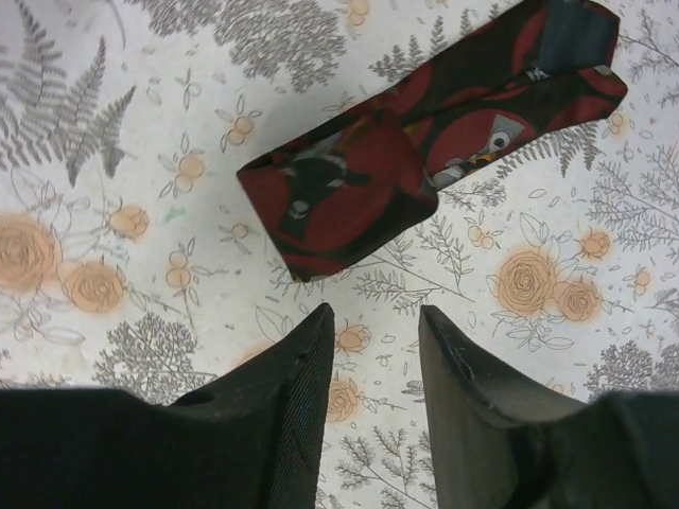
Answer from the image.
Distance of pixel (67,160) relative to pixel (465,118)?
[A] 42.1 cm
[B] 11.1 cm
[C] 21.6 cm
C
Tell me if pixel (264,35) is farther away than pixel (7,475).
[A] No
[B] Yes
B
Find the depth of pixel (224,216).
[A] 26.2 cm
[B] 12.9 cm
A
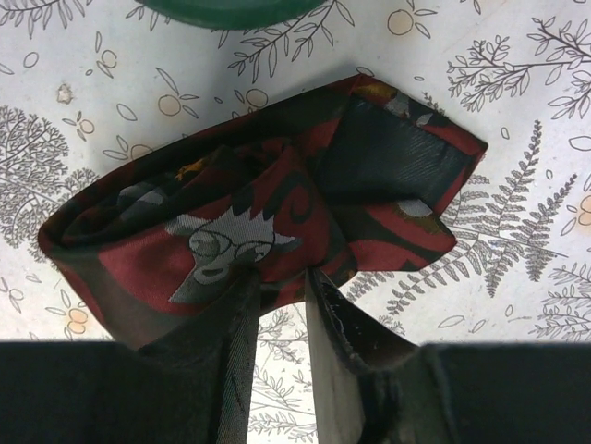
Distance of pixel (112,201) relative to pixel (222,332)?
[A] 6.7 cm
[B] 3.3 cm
A
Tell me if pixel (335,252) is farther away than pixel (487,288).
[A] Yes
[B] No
B
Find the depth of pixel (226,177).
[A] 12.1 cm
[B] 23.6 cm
A
